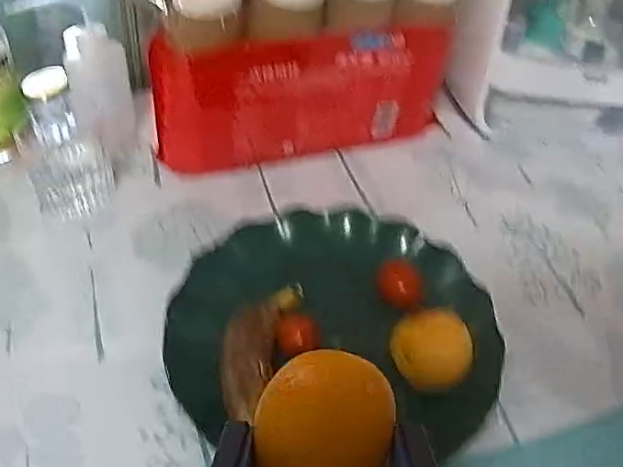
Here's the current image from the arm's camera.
Seen from behind a backlit sign showing this photo, does the yellow fruit located at column 433, row 351 appear to the right or left of the small orange located at column 324, row 434?
left
If the camera were pointing due south, would the small orange located at column 324, row 434 be east or west of the yellow fruit located at column 433, row 351?
east
